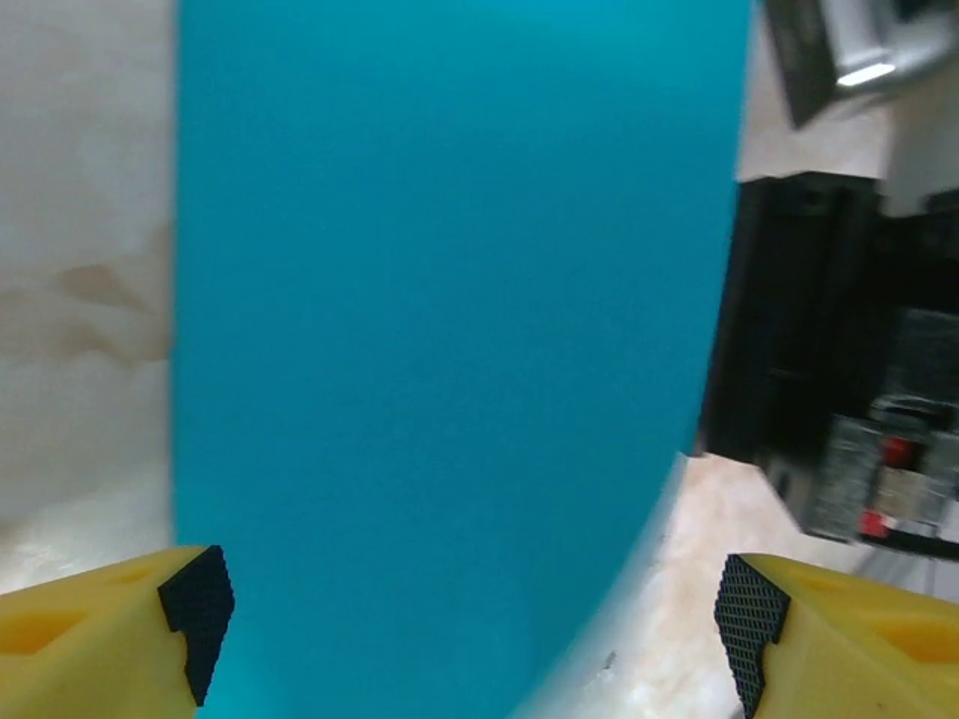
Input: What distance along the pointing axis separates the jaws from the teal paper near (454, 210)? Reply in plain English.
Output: The teal paper: 8.6 cm.
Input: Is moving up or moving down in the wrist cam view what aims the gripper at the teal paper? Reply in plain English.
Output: Head up to aim at the teal paper.
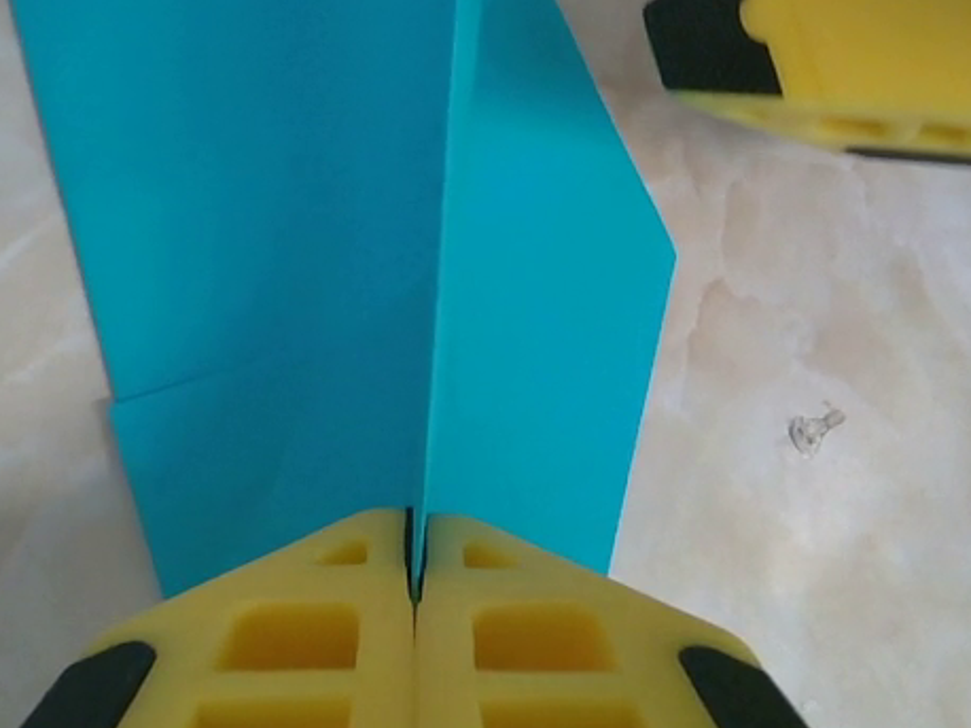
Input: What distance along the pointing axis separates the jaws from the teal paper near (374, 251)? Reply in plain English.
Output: The teal paper: 4.7 cm.
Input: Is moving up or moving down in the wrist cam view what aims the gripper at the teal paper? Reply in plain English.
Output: Head up to aim at the teal paper.
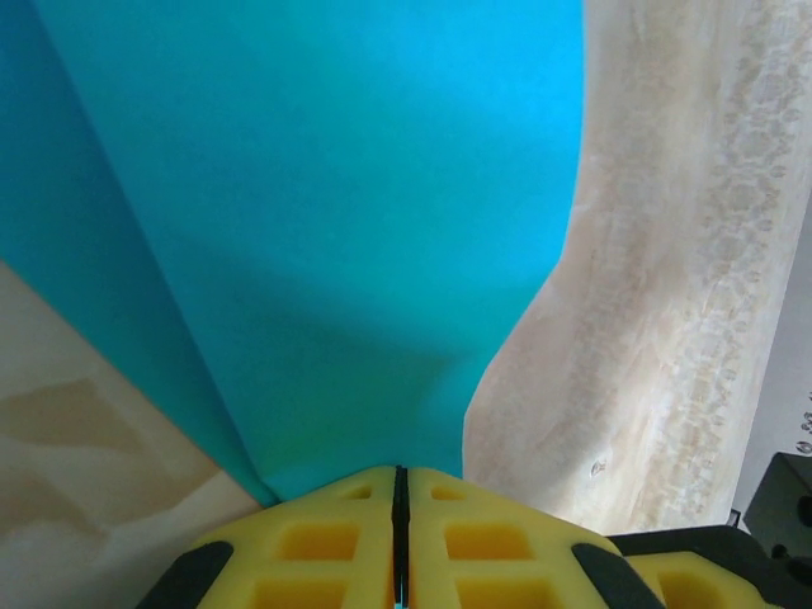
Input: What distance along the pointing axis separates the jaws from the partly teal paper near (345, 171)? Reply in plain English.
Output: The partly teal paper near (345, 171): 0.5 cm.
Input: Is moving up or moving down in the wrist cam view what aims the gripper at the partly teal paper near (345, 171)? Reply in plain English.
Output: Head up to aim at the partly teal paper near (345, 171).
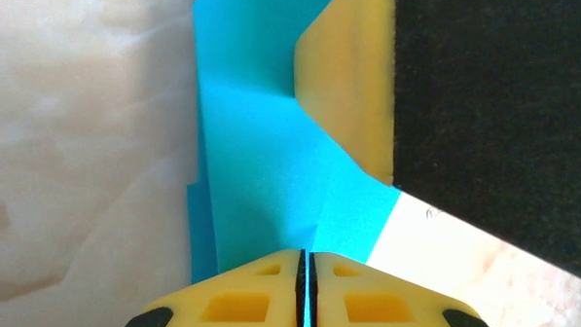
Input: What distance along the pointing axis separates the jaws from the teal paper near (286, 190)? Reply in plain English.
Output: The teal paper near (286, 190): 1.8 cm.
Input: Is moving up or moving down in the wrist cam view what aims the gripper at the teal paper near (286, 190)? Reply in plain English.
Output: Head up to aim at the teal paper near (286, 190).
